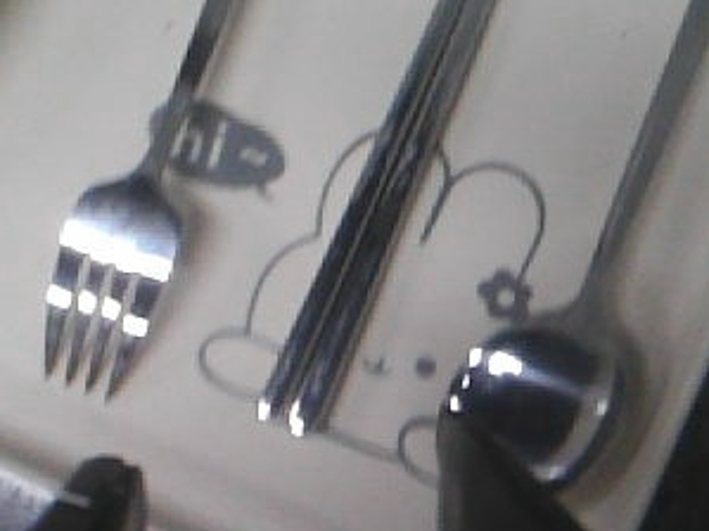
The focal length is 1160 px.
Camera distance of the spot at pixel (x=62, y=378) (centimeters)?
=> I'd estimate 25.4 cm.
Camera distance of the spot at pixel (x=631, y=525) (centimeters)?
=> I'd estimate 24.3 cm.
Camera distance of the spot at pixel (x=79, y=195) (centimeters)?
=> I'd estimate 25.6 cm.
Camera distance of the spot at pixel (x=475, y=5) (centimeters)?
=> I'd estimate 25.7 cm.
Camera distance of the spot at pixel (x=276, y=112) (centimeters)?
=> I'd estimate 25.8 cm.
